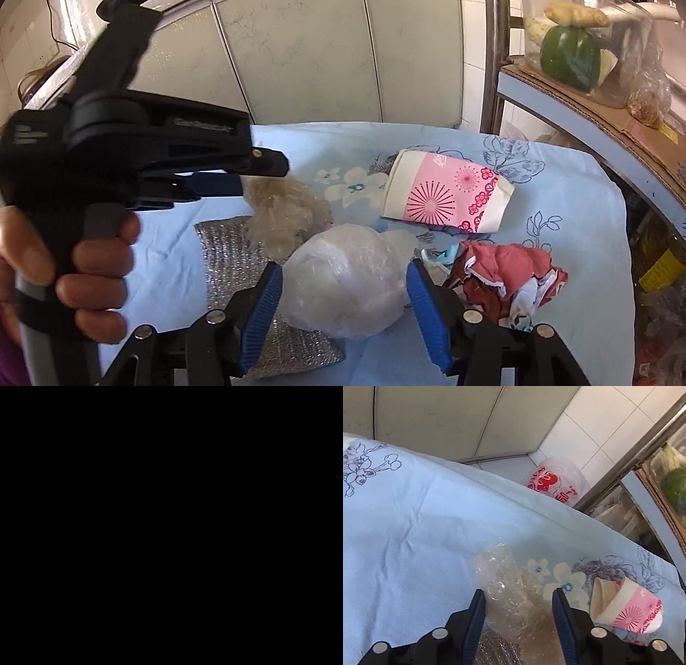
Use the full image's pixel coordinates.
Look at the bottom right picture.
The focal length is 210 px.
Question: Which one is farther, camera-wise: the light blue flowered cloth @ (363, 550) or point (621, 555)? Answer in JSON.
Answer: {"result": "point (621, 555)"}

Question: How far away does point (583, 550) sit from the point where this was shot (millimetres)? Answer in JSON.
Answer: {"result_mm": 201}

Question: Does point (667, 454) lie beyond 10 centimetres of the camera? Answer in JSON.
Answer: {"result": true}

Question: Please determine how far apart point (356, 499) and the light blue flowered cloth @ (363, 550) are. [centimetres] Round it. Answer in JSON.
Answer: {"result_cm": 5}

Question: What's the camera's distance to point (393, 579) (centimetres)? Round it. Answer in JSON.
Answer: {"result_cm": 13}

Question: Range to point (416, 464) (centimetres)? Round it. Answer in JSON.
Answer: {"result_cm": 17}

